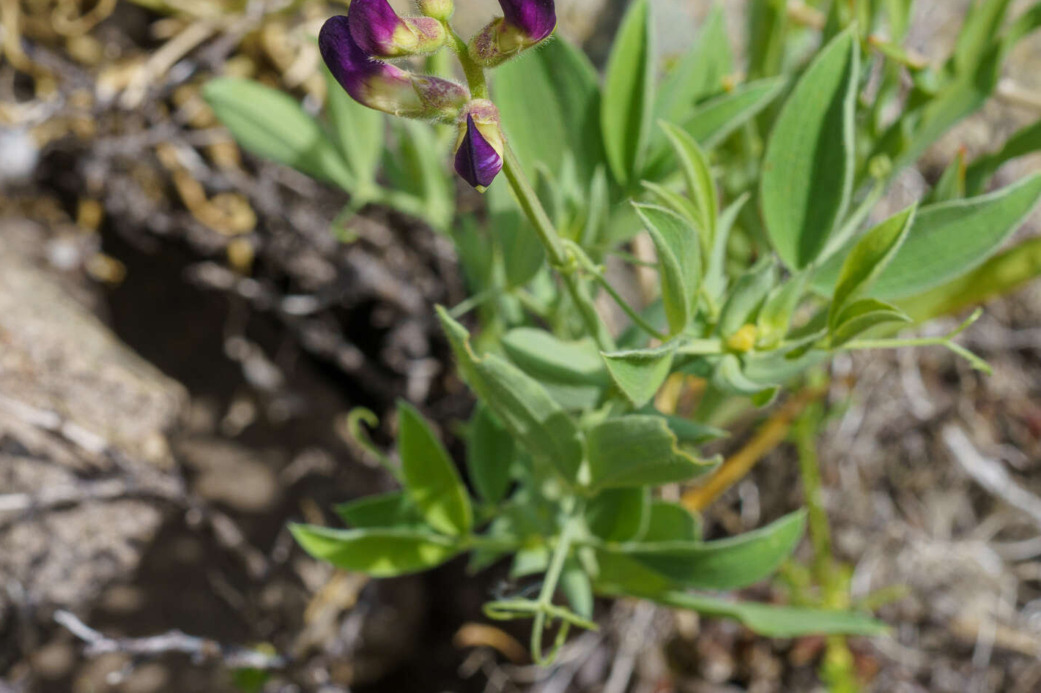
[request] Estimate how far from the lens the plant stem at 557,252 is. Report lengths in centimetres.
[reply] 20 cm.
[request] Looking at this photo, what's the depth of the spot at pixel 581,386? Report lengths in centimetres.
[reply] 23 cm.
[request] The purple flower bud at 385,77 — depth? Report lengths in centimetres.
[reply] 18 cm.
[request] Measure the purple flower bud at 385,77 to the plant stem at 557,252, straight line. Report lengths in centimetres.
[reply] 4 cm.
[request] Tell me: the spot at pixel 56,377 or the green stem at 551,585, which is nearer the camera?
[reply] The green stem at 551,585.
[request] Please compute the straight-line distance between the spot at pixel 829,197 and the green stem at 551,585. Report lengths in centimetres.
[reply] 7 cm.
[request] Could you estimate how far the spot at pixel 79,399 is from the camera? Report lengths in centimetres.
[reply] 32 cm.
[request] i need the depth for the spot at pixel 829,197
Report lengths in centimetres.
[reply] 23 cm.
